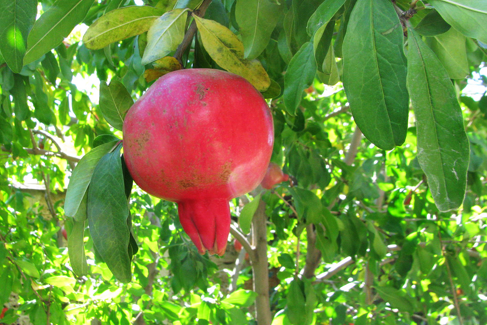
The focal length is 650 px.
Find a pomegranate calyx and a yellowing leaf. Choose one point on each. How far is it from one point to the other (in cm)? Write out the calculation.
Pomegranate calyx: at (206, 223), depth: about 36.4 cm
Yellowing leaf: at (120, 25), depth: about 38.2 cm
Gap in the image plane: about 12.4 cm
Depth gap = 38.2 - 36.4 = 1.8 cm
Total distance = sqrt(gap in the image plane^2 + depth gap^2) = sqrt(12.4^2 + 1.8^2) = 12.5 cm
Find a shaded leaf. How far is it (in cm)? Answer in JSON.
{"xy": [437, 125], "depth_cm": 30.4}
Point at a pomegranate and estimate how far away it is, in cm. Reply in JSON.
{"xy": [199, 146], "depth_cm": 33.4}
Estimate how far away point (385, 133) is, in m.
0.311
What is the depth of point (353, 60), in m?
0.316
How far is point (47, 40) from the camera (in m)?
0.402
